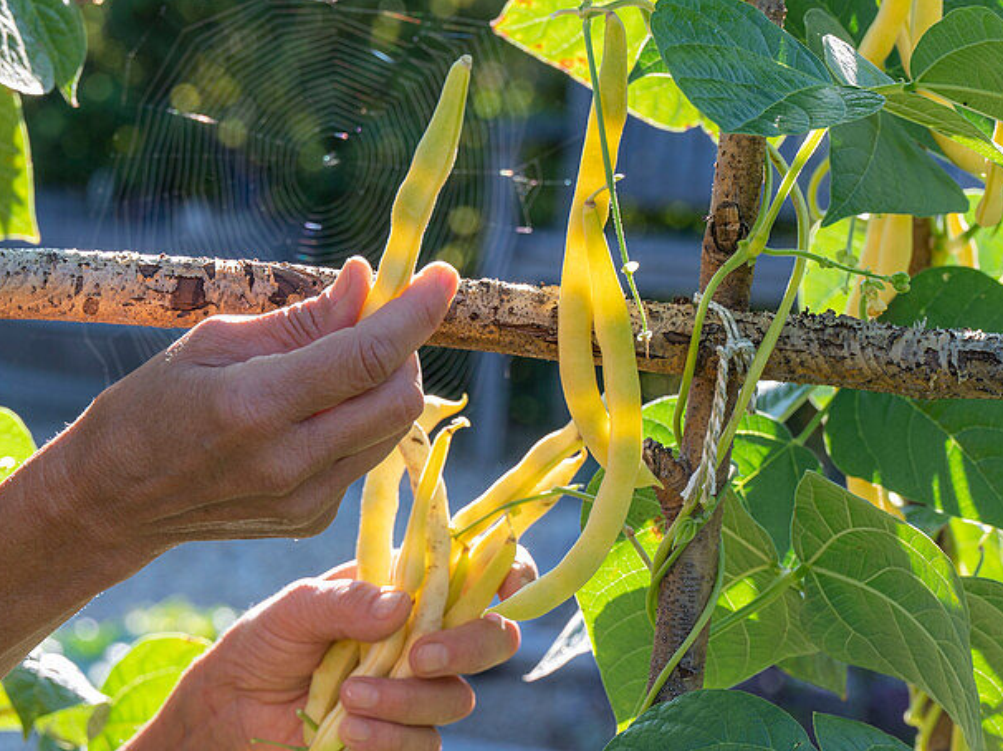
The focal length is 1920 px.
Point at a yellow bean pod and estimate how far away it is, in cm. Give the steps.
Location: (618, 447)
Endpoints: (570, 596), (596, 210)
Apparent size = sqrt((596 - 570)^2 + (596 - 210)^2) = 387 px
Real size: about 12.7 cm
Distance from the camera = focal length * real size / apparent size = 1920 * 12.7 / 387 = 63.0 cm
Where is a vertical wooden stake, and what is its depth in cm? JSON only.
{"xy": [732, 290], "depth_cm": 67.5}
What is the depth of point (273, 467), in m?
0.670
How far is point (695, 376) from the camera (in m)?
0.664
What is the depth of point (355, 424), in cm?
66.5
